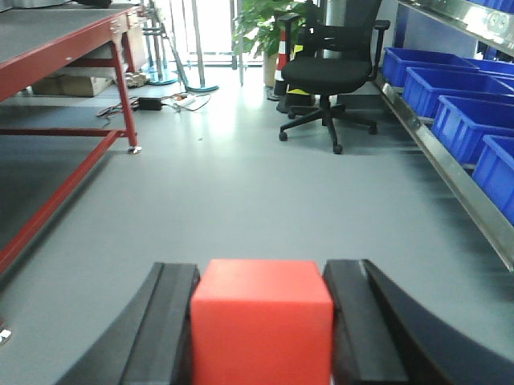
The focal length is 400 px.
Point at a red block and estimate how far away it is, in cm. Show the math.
Position in the image: (261, 313)
Endpoints: (192, 322), (332, 322)
Size in the image = 332 − 192 = 140 px
Physical size ≈ 3.1 cm
Depth = focal length × physical size ÷ size in the image = 400 × 3.1 ÷ 140 = 8.9 cm
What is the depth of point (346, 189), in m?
2.031
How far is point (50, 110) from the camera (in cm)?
311.7
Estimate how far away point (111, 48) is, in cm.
211.5
